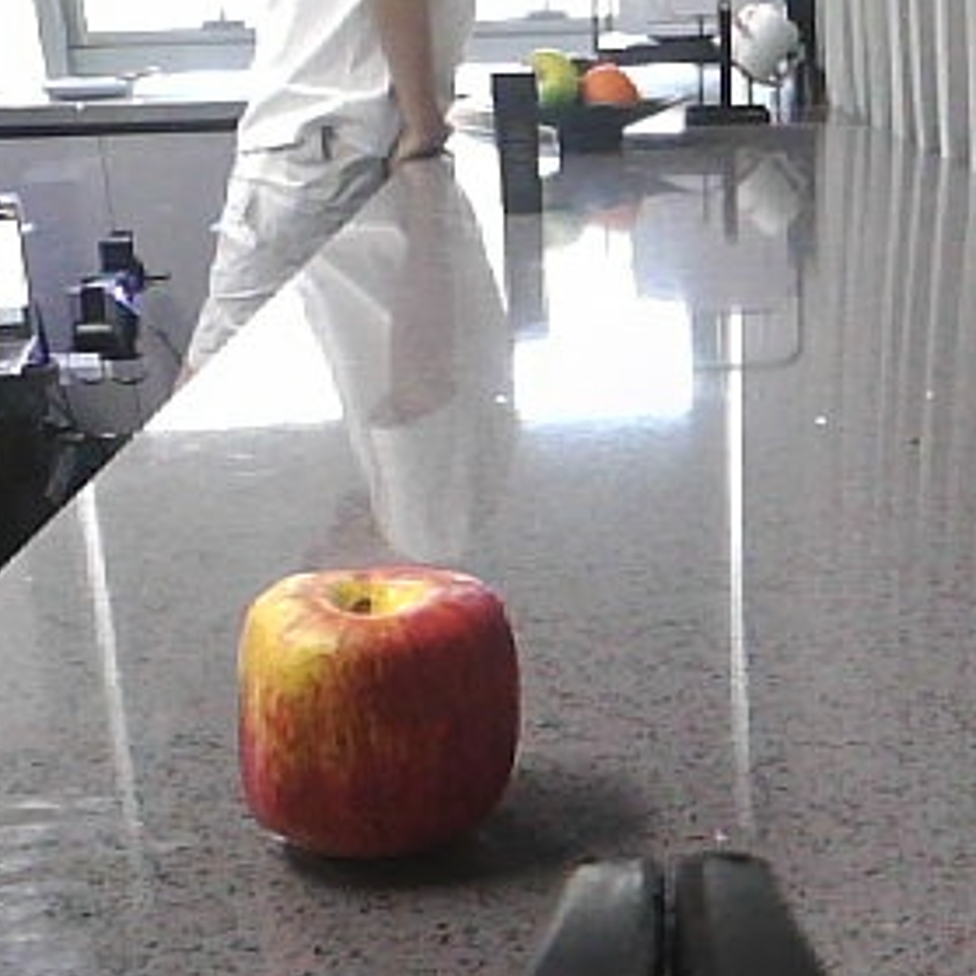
Q: Measure the straight-line distance from the apple to the fruit bowl. [meters] Just the number.
A: 2.1
Q: check: width of the apple < 0.2 m?
A: yes
Q: How far away from the viewer does the fruit bowl sit (meters)? Just the number.
A: 2.4
Q: Give me the range from the camera to the apple. [meters] Just the number.
A: 0.4
